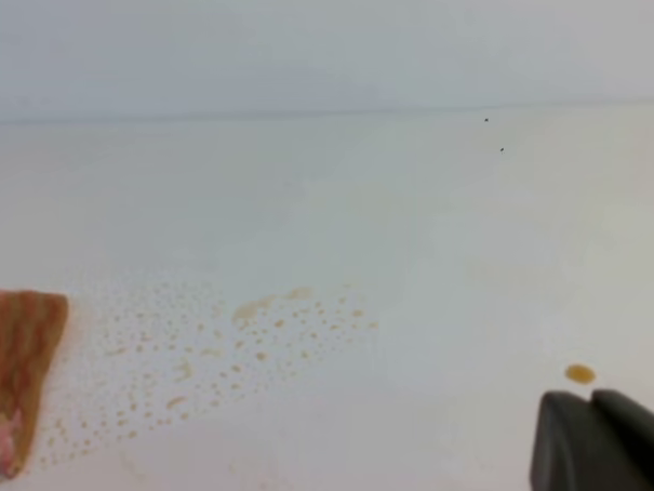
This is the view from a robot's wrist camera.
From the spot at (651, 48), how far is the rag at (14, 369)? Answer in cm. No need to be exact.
58 cm.
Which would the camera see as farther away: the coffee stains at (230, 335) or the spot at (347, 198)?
The spot at (347, 198).
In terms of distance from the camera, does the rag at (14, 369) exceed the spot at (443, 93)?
No.
